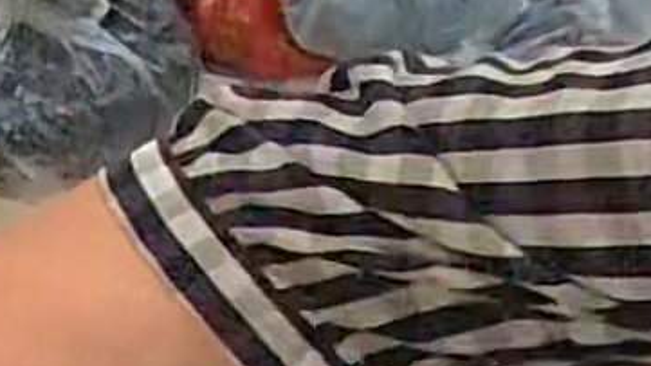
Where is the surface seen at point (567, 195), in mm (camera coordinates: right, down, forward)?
(59, 3, 269)

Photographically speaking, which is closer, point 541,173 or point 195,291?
point 541,173

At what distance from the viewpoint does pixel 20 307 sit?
0.32 m

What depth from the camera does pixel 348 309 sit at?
30.9 cm

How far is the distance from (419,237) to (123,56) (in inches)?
32.25

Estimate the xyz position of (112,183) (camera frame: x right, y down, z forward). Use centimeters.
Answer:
(-6.2, 0.0, 32.6)

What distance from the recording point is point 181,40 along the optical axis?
3.636 ft

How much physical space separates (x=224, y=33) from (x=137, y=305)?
835mm

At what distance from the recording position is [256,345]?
1.027ft

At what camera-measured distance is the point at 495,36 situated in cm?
106.4

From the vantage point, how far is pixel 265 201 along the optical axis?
12.04 inches

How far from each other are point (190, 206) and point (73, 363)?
0.06 meters

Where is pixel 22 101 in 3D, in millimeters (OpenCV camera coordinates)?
(-284, -76, 1048)

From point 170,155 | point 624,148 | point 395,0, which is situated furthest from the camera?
point 395,0

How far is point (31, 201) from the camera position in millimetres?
1062

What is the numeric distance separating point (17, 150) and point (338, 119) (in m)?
0.79

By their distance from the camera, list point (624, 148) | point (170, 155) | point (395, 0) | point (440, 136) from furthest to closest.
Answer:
point (395, 0), point (170, 155), point (440, 136), point (624, 148)

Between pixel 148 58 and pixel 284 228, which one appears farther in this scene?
pixel 148 58

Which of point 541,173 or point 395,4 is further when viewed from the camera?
point 395,4

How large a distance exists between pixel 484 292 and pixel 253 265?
6.4cm

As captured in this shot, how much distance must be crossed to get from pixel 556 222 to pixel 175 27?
87.6cm

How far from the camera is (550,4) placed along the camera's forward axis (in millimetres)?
1068

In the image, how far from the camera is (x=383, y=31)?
1029 millimetres
